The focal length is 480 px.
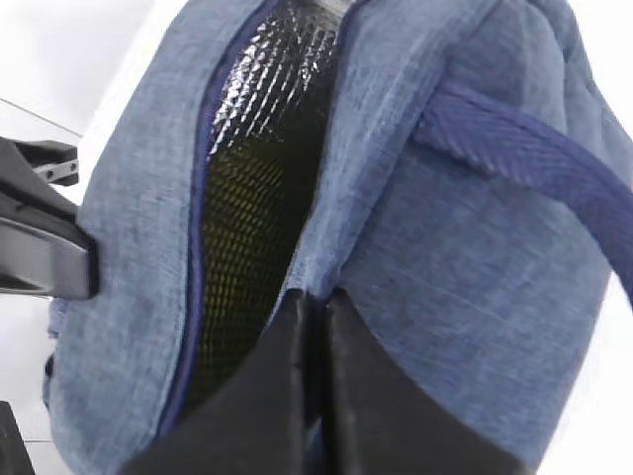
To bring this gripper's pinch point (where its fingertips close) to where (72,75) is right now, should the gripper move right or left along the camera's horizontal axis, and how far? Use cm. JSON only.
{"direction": "left", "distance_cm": 49.7}

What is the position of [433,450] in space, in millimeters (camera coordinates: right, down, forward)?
(14, 28, 60)

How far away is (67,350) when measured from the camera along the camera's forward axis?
0.14 meters

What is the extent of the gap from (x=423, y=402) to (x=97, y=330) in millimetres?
96

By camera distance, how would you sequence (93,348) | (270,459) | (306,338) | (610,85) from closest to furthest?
(270,459)
(306,338)
(93,348)
(610,85)

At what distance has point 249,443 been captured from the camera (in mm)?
62

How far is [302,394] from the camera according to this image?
0.255ft

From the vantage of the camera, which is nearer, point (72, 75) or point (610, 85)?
point (610, 85)

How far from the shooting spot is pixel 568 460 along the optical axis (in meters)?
0.24

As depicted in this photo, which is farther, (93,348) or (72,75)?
(72,75)

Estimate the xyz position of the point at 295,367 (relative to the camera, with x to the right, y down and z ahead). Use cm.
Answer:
(-0.4, 2.5, 8.3)

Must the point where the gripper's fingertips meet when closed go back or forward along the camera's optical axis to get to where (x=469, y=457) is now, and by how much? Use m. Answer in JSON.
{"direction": "back", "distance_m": 0.063}

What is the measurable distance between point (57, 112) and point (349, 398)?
1.11 m

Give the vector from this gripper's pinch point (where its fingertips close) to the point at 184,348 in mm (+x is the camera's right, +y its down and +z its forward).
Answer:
(-33, 7, 2)

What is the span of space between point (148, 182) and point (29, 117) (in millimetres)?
1043

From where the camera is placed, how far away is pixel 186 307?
0.403 ft

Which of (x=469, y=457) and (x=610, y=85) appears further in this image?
(x=610, y=85)

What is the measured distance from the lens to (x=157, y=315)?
0.13 meters

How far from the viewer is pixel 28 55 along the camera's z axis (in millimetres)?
931

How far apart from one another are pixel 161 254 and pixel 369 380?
0.07 meters

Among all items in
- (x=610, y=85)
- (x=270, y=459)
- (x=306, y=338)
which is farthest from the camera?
(x=610, y=85)

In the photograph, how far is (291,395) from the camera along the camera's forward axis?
0.247ft

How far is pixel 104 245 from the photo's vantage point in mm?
129

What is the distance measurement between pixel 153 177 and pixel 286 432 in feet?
0.26

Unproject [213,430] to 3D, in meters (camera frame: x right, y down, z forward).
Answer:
(-0.014, 0.028, 0.065)

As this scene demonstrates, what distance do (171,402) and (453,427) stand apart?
0.08 metres

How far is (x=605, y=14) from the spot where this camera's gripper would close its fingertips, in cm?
28.5
